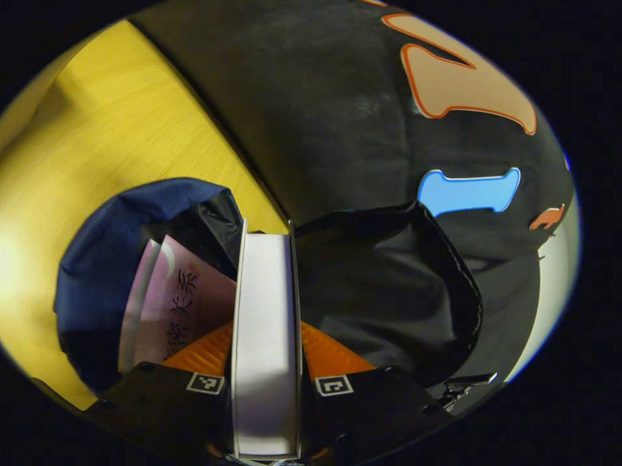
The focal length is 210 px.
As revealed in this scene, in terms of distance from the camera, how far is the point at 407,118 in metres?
0.232

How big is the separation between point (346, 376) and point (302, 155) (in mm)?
353

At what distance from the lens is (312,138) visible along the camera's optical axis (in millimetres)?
303

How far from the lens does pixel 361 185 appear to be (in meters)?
0.383

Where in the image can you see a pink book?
[179, 305]

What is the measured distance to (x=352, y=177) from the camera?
1.214 feet

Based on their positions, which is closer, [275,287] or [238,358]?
[238,358]

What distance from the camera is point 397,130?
0.256 meters

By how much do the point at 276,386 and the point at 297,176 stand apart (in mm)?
385

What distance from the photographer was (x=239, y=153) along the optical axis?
0.360 meters

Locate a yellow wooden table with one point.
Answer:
(116, 130)

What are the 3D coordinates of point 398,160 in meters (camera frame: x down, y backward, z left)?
(-0.136, -0.309, -0.153)

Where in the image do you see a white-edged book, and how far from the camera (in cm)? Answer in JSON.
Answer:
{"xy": [267, 305], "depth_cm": 11.0}

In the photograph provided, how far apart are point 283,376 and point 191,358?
4.8 cm

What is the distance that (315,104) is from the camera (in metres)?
0.243

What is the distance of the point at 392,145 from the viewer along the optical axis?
0.284 m

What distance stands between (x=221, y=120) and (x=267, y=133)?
0.287 ft

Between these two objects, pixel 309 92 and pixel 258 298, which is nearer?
pixel 258 298

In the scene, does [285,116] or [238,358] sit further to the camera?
[285,116]

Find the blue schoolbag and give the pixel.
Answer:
(116, 240)

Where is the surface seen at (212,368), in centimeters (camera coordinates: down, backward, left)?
(7.3, -6.9, 4.2)
